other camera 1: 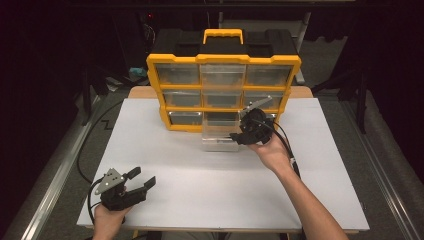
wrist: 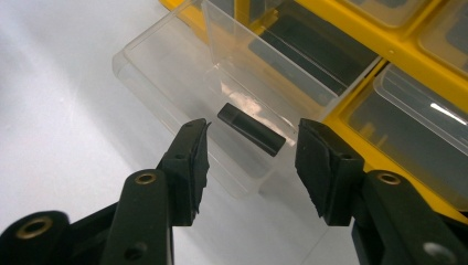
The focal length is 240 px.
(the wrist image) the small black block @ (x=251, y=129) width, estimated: 0.017 metres.
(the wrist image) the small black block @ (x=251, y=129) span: 0.060 metres.
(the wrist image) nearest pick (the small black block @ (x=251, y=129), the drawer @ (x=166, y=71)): The small black block.
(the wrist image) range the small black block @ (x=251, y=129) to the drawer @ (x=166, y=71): 0.123 metres.
